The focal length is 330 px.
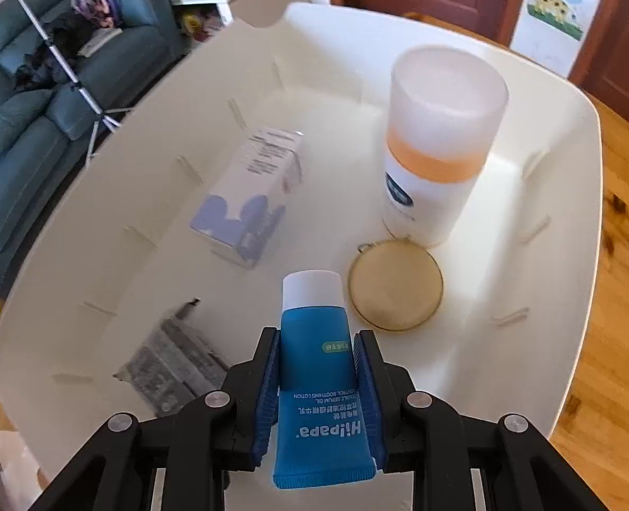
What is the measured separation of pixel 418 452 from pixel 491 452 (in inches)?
0.78

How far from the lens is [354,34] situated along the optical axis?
0.181 metres

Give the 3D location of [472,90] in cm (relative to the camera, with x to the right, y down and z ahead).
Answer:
(5.6, -5.9, 9.4)

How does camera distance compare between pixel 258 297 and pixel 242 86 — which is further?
pixel 242 86

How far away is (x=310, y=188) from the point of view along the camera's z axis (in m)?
0.215

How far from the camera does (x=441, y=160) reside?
0.113 metres

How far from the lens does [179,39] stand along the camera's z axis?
1.145 metres

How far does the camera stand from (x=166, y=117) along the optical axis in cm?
17.4

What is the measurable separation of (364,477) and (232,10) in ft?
4.791

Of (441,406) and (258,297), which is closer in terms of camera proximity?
(441,406)

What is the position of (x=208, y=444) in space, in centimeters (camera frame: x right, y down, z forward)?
(-2.4, 4.2, 6.1)

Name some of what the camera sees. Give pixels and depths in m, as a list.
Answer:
- round disc [395, 285]: 0.169 m
- tube [323, 372]: 0.101 m
- box [251, 195]: 0.178 m
- tray [572, 298]: 0.096 m
- bottle [438, 150]: 0.109 m
- packet [169, 366]: 0.147 m

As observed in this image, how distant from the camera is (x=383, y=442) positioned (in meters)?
0.067

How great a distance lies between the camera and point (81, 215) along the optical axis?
0.488 feet

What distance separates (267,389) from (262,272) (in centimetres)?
11.7

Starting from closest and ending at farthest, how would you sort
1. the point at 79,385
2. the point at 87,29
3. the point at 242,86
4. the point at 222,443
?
the point at 222,443, the point at 79,385, the point at 242,86, the point at 87,29

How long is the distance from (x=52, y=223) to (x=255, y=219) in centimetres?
11.8

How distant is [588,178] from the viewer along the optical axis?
0.112m
